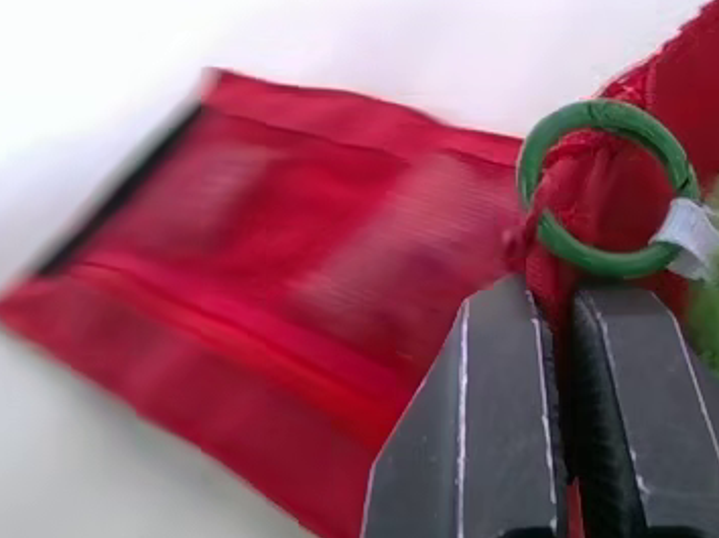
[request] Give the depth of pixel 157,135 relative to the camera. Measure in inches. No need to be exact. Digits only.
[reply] 18
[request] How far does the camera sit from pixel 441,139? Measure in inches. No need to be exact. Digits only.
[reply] 14
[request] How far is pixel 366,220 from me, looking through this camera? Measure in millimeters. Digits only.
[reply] 326
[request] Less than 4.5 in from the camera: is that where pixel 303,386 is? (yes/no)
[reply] no
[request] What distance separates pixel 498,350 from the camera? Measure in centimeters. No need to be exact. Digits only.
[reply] 7
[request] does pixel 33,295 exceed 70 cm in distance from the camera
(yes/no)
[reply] no
